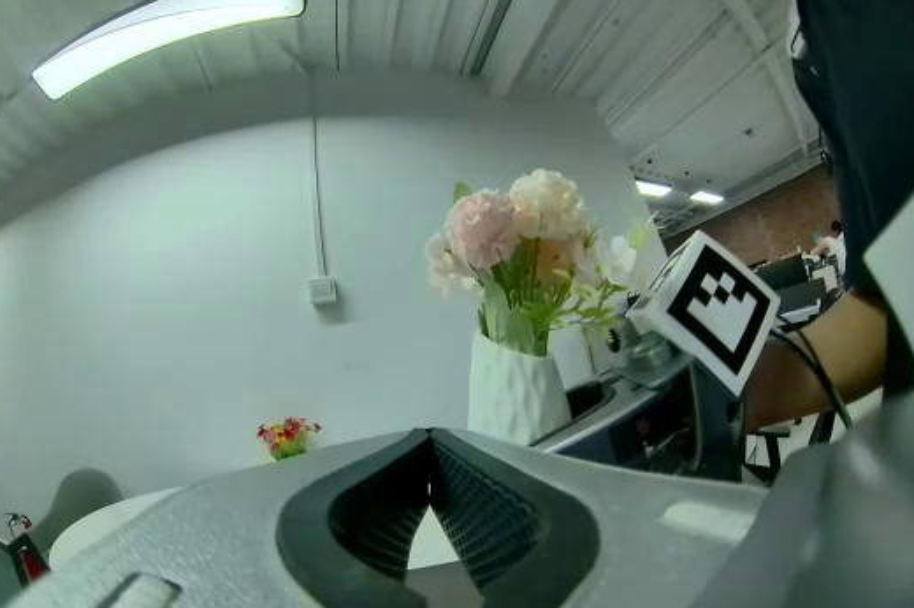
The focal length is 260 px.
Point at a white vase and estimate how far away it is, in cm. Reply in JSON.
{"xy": [519, 403], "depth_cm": 15.2}
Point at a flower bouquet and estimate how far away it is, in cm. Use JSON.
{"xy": [285, 440], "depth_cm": 65.4}
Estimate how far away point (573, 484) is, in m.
0.062
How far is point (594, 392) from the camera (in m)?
0.172
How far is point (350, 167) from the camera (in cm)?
102.7
